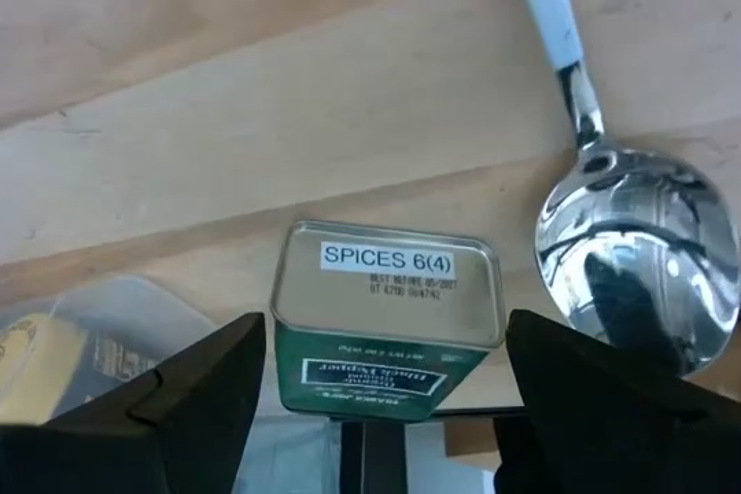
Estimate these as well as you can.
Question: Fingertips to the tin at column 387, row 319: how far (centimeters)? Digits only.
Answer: 0.3

